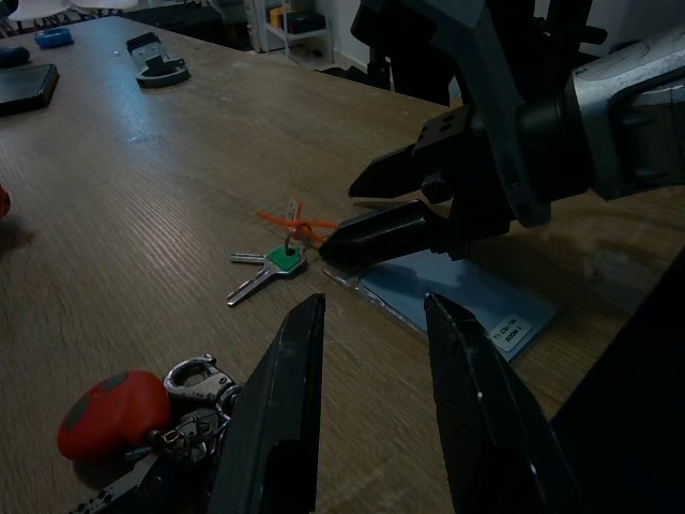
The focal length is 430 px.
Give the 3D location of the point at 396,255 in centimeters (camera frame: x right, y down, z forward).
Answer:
(2.7, -0.1, 23.6)

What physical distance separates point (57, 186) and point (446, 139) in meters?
0.336

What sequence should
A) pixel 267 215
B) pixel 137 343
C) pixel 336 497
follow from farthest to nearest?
pixel 267 215 → pixel 137 343 → pixel 336 497

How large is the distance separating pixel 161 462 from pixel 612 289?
0.232 m

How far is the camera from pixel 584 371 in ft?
0.639

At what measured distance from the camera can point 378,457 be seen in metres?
0.168

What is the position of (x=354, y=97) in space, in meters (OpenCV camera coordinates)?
(0.009, -0.176, 0.474)

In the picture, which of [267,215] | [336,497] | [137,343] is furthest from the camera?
[267,215]

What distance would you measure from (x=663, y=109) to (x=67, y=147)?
1.587ft

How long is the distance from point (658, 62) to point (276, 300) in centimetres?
20.0

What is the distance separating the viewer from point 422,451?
0.169 m

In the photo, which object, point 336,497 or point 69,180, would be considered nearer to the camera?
point 336,497

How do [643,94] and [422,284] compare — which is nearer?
[643,94]

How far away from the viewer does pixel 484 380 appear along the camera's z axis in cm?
7.5

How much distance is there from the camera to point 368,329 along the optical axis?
22.0cm

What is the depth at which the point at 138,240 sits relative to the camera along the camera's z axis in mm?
289

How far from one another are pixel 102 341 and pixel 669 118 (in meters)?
0.275

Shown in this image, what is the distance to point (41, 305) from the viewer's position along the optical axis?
9.82 inches

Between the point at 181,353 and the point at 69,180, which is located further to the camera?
the point at 69,180

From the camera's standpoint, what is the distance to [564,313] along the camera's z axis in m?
0.221

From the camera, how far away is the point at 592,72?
7.01 inches

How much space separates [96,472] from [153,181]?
248 mm

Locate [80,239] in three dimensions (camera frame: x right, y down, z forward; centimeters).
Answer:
(-18.8, -1.3, 30.0)
